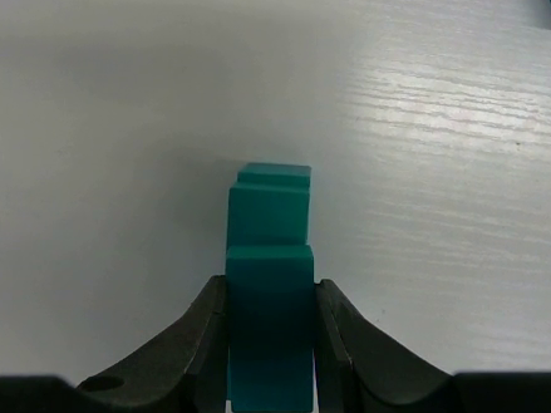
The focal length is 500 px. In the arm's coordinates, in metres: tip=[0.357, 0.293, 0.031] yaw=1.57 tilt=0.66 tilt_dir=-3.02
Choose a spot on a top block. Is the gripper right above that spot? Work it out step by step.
Top block: pixel (271, 335)
Going straight down, the gripper lands at: (273, 287)
Offset right in the picture ≈ 0.001 m
Offset up in the picture ≈ -0.011 m
Picture right, in the arm's axes = (cos(yaw), sin(yaw)) = (cos(1.57), sin(1.57)) = (0.001, 1.000)
Picture up, in the arm's axes = (-sin(yaw), cos(yaw)) = (-1.000, 0.001)
Move = offset right × picture right + offset up × picture up = 0.001 × (0.001, 1.000) + (-0.011) × (-1.000, 0.001) = (0.011, 0.001) m
Target = tip + move = (0.357, 0.293) + (0.011, 0.001) = (0.368, 0.294) m
Length of the move = √(0.011² + 0.001²) = 0.011 m
Lined up (within 0.02 m)? 0.011 < 0.02, so yes
